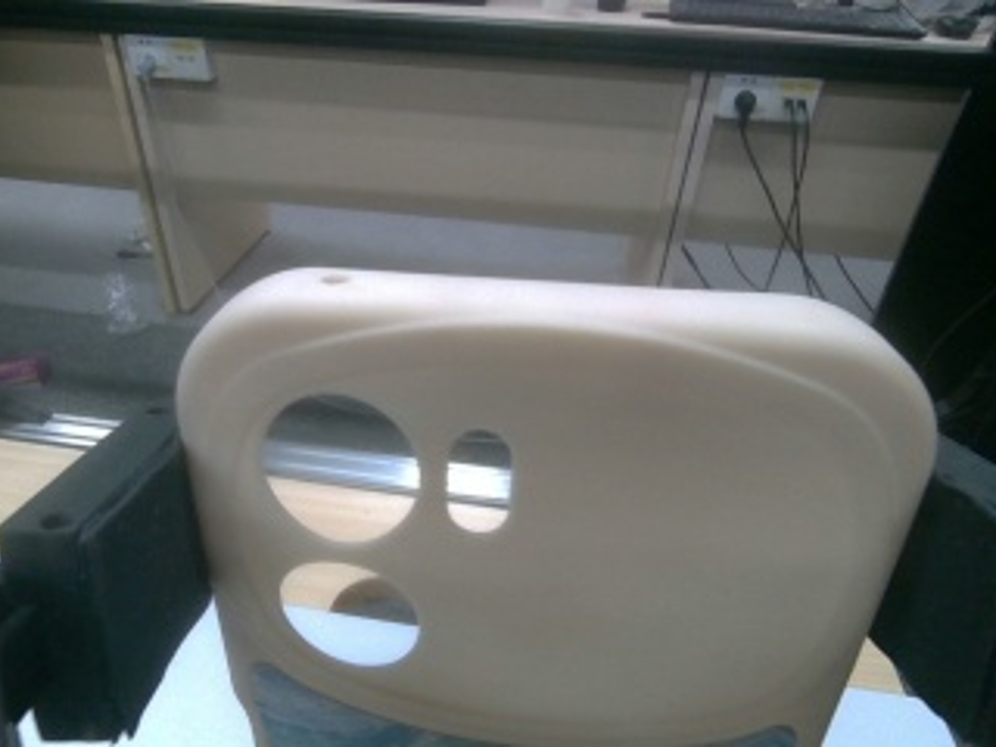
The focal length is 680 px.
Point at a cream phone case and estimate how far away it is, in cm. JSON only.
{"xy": [552, 515], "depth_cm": 7.5}
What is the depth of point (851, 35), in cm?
113.7
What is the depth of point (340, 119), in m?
1.45
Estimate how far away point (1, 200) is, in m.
2.34
